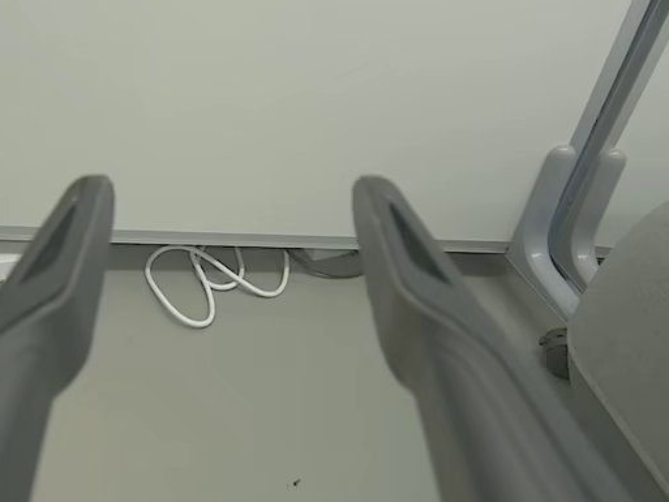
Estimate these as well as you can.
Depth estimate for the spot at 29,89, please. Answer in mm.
641 millimetres
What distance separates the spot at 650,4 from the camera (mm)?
786 millimetres
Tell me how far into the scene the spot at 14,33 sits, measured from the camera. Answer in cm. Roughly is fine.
60 centimetres
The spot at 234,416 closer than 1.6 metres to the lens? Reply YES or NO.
YES
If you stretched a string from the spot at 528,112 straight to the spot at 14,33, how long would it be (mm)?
621 millimetres
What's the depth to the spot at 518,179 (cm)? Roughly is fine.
90 centimetres
